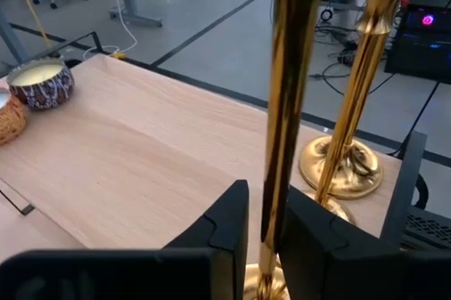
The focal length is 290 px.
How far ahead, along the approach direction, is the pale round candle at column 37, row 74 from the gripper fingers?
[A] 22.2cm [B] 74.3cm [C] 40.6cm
A
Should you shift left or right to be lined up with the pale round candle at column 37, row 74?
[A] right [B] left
B
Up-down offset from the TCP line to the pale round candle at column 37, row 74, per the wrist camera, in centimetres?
1.5cm up.
